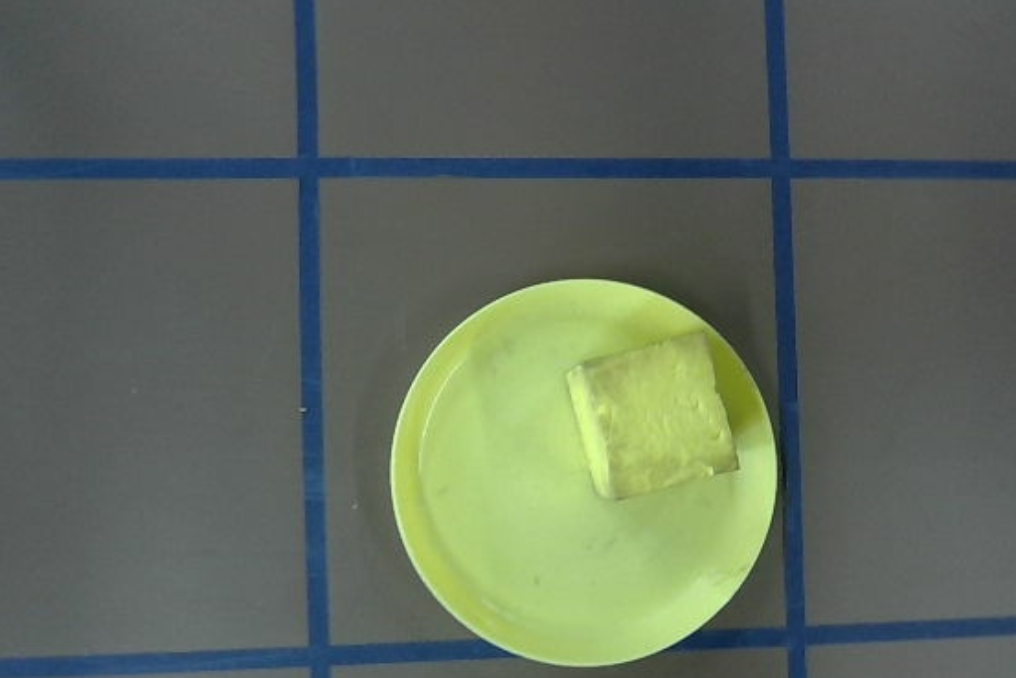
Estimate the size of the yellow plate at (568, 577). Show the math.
Real size ≈ 18.5 cm
Edge pixels: (584, 280), (584, 664)
Size in the image = 664 − 280 = 384 px
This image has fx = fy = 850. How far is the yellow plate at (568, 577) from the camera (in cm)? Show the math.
Distance = focal length × real size ÷ size in the image = 850 × 18.5 ÷ 384 = 41.0 cm
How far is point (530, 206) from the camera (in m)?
0.428
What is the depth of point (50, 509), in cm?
41.0
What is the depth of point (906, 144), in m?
0.442
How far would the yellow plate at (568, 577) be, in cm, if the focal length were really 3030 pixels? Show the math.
Distance = focal length × real size ÷ size in the image = 3030 × 18.5 ÷ 384 = 146.0 cm
